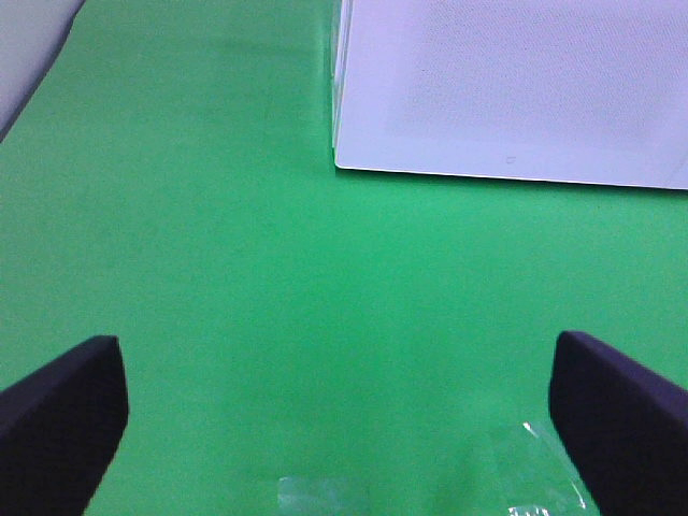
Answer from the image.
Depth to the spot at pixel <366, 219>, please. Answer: The distance from the camera to the spot at pixel <366, 219> is 49.8 cm.
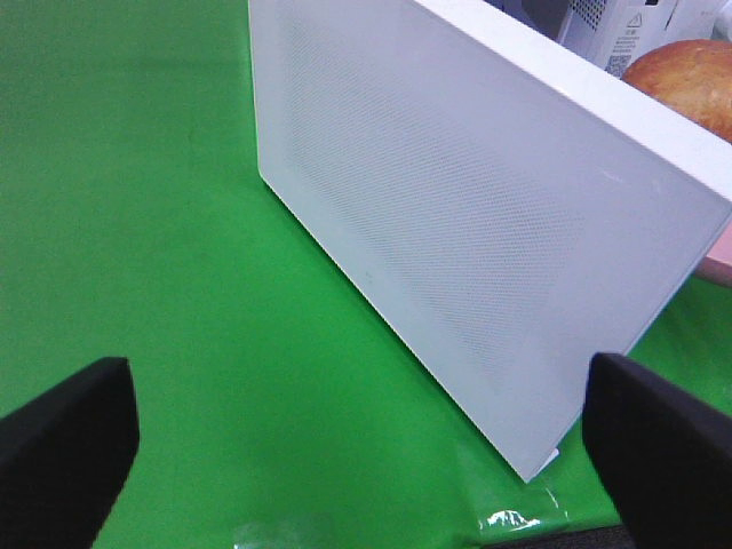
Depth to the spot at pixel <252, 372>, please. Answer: The distance from the camera to the spot at pixel <252, 372> is 40.7 cm.
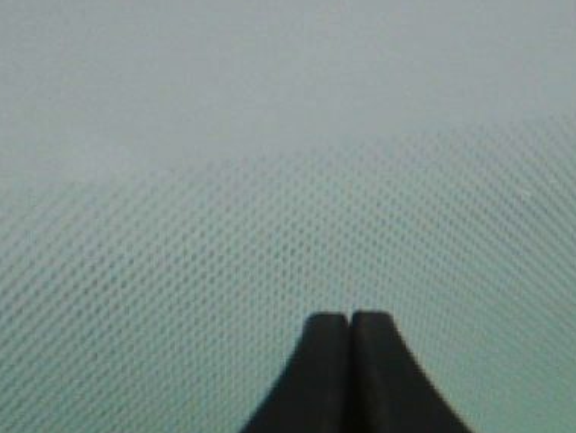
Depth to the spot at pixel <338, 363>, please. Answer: The distance from the camera to the spot at pixel <338, 363> is 9.9 cm.
